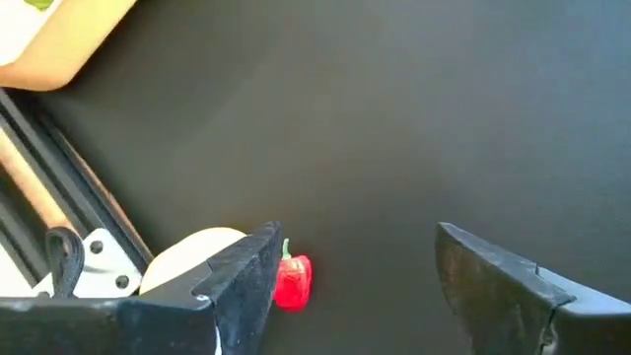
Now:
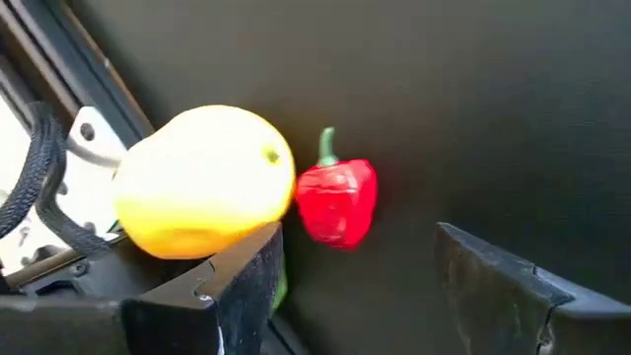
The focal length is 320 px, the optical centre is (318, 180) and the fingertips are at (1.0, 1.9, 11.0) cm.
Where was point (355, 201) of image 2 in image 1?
[303, 278]
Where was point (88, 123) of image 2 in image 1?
[98, 241]
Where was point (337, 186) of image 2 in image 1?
[293, 270]
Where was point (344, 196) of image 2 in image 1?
[297, 275]
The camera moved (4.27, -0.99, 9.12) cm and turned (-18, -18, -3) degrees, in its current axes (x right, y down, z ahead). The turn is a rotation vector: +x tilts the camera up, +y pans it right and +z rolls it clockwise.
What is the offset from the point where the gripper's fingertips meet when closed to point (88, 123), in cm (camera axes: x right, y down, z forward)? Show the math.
Match in image 1: (98, 241)
Lens distortion: small
Corrected for the turn = (98, 241) rotated by (18, 18, 3) degrees = (224, 130)
Parallax in x = 224 - 88 = 136 px
Pixels from centre = 224 - 318 = -94 px
Depth = (focal length * move right - pixels from centre * move ahead) / parallax = (320 * 4.27 - (-94) * 9.12) / 136 = (1366.4 - (-857.28)) / 136 = 2223.68 / 136 = 16.4 cm
Right of the camera ≈ -12.0 cm
Down from the camera ≈ -3.0 cm
Offset = (right, down, depth) - fingertips = (-12.0, -3.0, 16.4) - (1.0, 1.9, 11.0) = (-13.0, -4.9, 5.4) cm
Between the fingers? no
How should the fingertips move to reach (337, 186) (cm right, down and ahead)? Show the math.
Match in image 1: (293, 270)
Lens distortion: small
Corrected for the turn = (293, 270) rotated by (18, 18, 3) degrees = (393, 169)
Parallax in x = 393 - 337 = 56 px
Pixels from centre = 393 - 318 = 75 px
Depth = (focal length * move right - pixels from centre * move ahead) / parallax = (320 * 4.27 - 75 * 9.12) / 56 = (1366.4 - 684) / 56 = 682.4 / 56 = 12.2 cm
Right of the camera = (x - centre x) * depth / focal length = (337 - 318) * 12.2 / 320 = 0.7 cm
Down from the camera = (y - centre y) * depth / focal length = (186 - 180) * 12.2 / 320 = 0.2 cm
Offset = (right, down, depth) - fingertips = (0.7, 0.2, 12.2) - (1.0, 1.9, 11.0) = (-0.3, -1.7, 1.2) cm
Between the fingers? no
